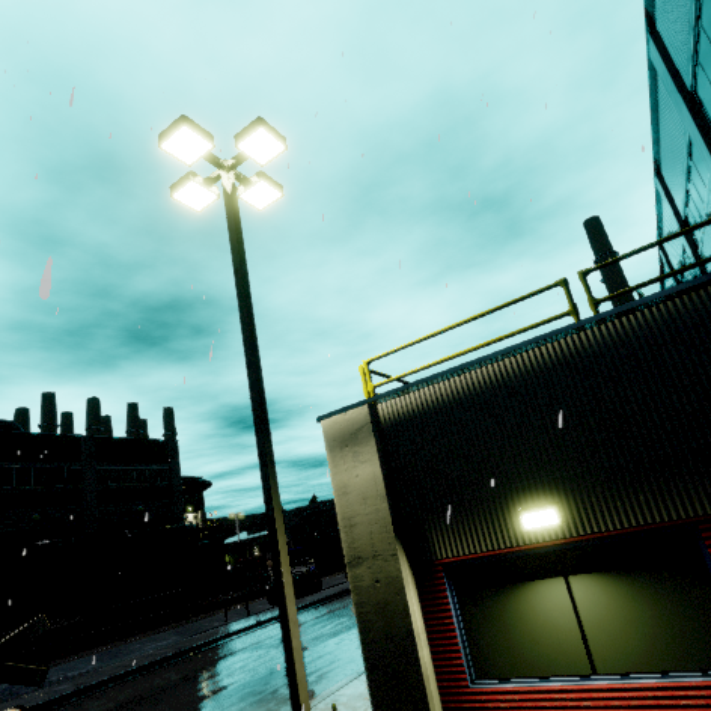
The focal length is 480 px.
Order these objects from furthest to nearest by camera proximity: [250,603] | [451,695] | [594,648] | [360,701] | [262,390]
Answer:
[250,603], [360,701], [262,390], [451,695], [594,648]

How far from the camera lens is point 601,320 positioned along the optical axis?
228 inches

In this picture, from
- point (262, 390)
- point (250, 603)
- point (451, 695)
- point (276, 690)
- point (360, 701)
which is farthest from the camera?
point (250, 603)

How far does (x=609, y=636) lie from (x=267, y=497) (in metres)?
4.74

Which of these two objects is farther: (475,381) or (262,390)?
(262,390)

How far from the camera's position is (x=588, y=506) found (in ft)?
18.5

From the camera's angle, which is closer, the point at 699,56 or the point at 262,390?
the point at 262,390

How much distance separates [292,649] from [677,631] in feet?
15.3

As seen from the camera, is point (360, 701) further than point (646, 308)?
Yes

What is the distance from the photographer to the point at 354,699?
914cm

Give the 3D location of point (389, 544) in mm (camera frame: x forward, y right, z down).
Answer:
(6725, 499, 2709)

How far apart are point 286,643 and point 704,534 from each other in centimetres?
530

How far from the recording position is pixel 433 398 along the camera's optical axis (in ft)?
23.1

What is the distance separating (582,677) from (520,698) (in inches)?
31.4

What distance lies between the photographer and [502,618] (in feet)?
19.7

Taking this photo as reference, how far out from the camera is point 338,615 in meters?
21.7

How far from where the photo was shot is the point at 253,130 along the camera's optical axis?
852cm

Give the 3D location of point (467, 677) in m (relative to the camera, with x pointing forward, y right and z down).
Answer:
(5.99, 1.47, 4.18)

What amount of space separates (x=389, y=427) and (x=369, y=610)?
2640 millimetres

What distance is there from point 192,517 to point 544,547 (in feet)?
214

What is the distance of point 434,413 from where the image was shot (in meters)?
6.98

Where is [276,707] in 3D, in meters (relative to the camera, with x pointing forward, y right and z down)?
(10.59, -1.77, 8.00)

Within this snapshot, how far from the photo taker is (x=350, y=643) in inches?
602
